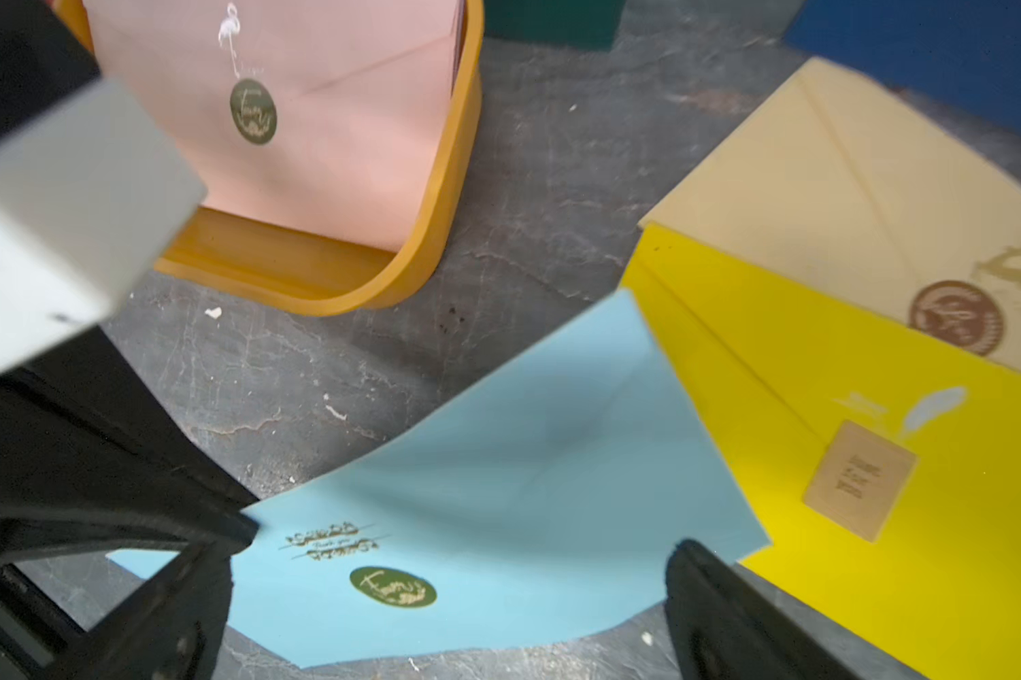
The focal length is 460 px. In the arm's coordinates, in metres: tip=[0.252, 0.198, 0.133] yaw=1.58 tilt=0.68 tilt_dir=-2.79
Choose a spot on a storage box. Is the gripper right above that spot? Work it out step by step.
Storage box: pixel (451, 129)
Going straight down, the gripper lands at: (520, 466)
Error right in the picture: about -0.017 m
Error up in the picture: about 0.127 m
Picture right, in the arm's axes = (cos(yaw), sin(yaw)) = (cos(1.58), sin(1.58)) = (-0.009, 1.000)
Picture up, in the arm's axes = (-sin(yaw), cos(yaw)) = (-1.000, -0.009)
Move = error right * picture right + error up * picture up = -0.017 * (-0.009, 1.000) + 0.127 * (-1.000, -0.009) = (-0.127, -0.018) m
New position = tip + move = (0.252, 0.198) + (-0.127, -0.018) = (0.125, 0.180) m
Distance to move = sqrt((-0.127)^2 + (-0.018)^2) = 0.128 m
Lined up (within 0.02 m)? 0.128 >= 0.02, so no
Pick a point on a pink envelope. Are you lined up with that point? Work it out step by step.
Pink envelope: pixel (300, 111)
Going straight down, the gripper lands at: (520, 466)
Error right in the picture: about -0.104 m
Error up in the picture: about 0.163 m
Picture right, in the arm's axes = (cos(yaw), sin(yaw)) = (cos(1.58), sin(1.58)) = (-0.009, 1.000)
Picture up, in the arm's axes = (-sin(yaw), cos(yaw)) = (-1.000, -0.009)
Move = error right * picture right + error up * picture up = -0.104 * (-0.009, 1.000) + 0.163 * (-1.000, -0.009) = (-0.162, -0.105) m
New position = tip + move = (0.252, 0.198) + (-0.162, -0.105) = (0.090, 0.093) m
Distance to move = sqrt((-0.162)^2 + (-0.105)^2) = 0.193 m
Lined up (within 0.02 m)? 0.193 >= 0.02, so no
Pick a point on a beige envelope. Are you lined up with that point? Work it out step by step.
Beige envelope: pixel (864, 194)
Going straight down, the gripper lands at: (520, 466)
Error right in the picture: about 0.150 m
Error up in the picture: about 0.111 m
Picture right, in the arm's axes = (cos(yaw), sin(yaw)) = (cos(1.58), sin(1.58)) = (-0.009, 1.000)
Picture up, in the arm's axes = (-sin(yaw), cos(yaw)) = (-1.000, -0.009)
Move = error right * picture right + error up * picture up = 0.150 * (-0.009, 1.000) + 0.111 * (-1.000, -0.009) = (-0.112, 0.149) m
New position = tip + move = (0.252, 0.198) + (-0.112, 0.149) = (0.140, 0.347) m
Distance to move = sqrt((-0.112)^2 + 0.149^2) = 0.186 m
Lined up (within 0.02 m)? 0.186 >= 0.02, so no
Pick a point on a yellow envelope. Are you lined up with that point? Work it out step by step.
Yellow envelope: pixel (973, 532)
Going straight down, the gripper lands at: (520, 466)
Error right in the picture: about 0.169 m
Error up in the picture: about -0.016 m
Picture right, in the arm's axes = (cos(yaw), sin(yaw)) = (cos(1.58), sin(1.58)) = (-0.009, 1.000)
Picture up, in the arm's axes = (-sin(yaw), cos(yaw)) = (-1.000, -0.009)
Move = error right * picture right + error up * picture up = 0.169 * (-0.009, 1.000) + (-0.016) * (-1.000, -0.009) = (0.014, 0.169) m
New position = tip + move = (0.252, 0.198) + (0.014, 0.169) = (0.266, 0.367) m
Distance to move = sqrt(0.014^2 + 0.169^2) = 0.170 m
Lined up (within 0.02 m)? 0.170 >= 0.02, so no
